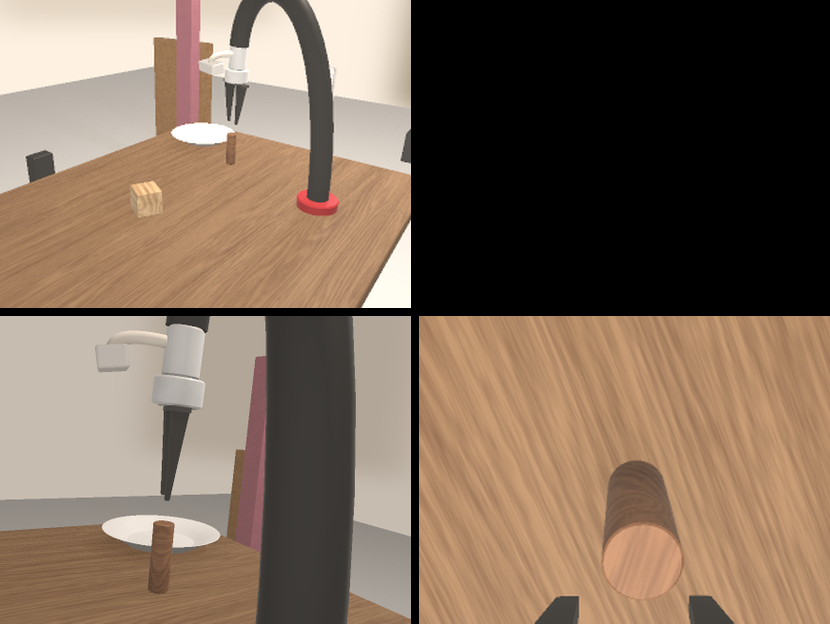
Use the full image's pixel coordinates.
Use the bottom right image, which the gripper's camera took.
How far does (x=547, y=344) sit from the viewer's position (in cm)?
24.5

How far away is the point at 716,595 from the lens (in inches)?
10.74

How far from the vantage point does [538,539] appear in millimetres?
266

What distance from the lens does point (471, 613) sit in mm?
274

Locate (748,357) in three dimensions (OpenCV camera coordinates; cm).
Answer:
(5.3, -4.8, 24.6)

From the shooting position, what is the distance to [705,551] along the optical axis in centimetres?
26.8

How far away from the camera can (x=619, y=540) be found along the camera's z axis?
0.18 metres

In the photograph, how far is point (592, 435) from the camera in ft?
0.83

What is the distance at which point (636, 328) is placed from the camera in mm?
243
